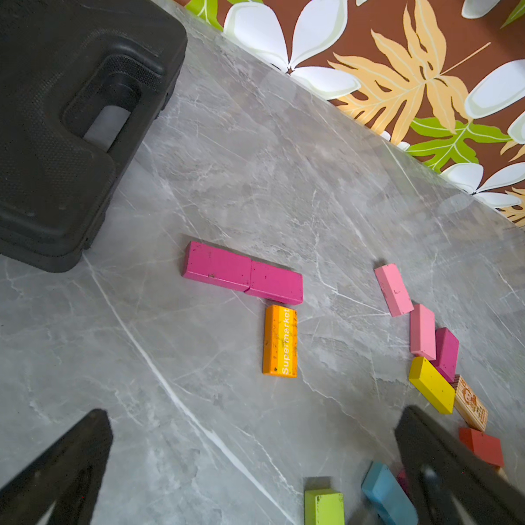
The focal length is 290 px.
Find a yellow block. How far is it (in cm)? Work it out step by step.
Pixel: (282, 318)
Endpoints: (264, 341), (297, 341)
Size in pixels = 297 - 264 = 33 px
Physical size: about 3.1 cm
Distance from the camera = focal length * physical size / size in pixels = 290 * 3.1 / 33 = 27.2 cm
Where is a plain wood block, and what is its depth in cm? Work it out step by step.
Pixel: (218, 267)
Endpoints: (185, 258), (250, 274)
Size in pixels = sqrt((250 - 185)^2 + (274 - 258)^2) = 67 px
Physical size: about 6.0 cm
Distance from the camera = focal length * physical size / size in pixels = 290 * 6.0 / 67 = 26.0 cm
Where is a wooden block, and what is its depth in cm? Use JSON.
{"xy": [390, 279], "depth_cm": 37.1}
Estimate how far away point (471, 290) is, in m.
0.49
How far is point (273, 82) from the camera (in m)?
0.42
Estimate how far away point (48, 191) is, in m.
0.17
